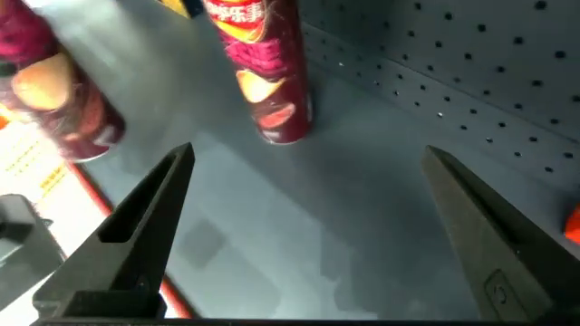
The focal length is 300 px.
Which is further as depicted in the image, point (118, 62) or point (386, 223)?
point (118, 62)

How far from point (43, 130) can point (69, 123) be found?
20 mm

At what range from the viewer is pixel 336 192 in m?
0.30

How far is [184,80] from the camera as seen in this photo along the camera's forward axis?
15.89 inches

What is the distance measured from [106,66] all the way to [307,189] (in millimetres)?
363

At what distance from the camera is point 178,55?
0.43 metres

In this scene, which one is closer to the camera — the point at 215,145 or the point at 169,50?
the point at 215,145

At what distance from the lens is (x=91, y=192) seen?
13.47 inches

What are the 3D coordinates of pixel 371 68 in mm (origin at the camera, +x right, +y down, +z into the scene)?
(89, -102, 319)

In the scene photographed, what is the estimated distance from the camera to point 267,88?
25.5 cm

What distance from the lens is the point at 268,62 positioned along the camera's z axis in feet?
0.76

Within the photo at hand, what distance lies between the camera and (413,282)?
0.24 metres

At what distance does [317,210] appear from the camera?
0.951 feet

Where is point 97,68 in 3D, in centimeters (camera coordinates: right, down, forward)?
(-28.4, -14.0, 43.8)

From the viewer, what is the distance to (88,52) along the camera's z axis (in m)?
0.46

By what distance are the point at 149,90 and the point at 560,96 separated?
0.43 m

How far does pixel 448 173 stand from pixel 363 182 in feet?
0.64

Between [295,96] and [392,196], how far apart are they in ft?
0.43

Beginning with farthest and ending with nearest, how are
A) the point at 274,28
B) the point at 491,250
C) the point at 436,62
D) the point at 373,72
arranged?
the point at 373,72 → the point at 436,62 → the point at 274,28 → the point at 491,250

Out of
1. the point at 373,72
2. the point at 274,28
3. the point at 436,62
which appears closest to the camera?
the point at 274,28

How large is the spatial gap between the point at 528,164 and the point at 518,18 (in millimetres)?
138

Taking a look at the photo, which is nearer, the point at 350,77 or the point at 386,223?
the point at 386,223

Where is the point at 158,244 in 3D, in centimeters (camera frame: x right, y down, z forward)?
(-3.9, 2.4, 8.8)
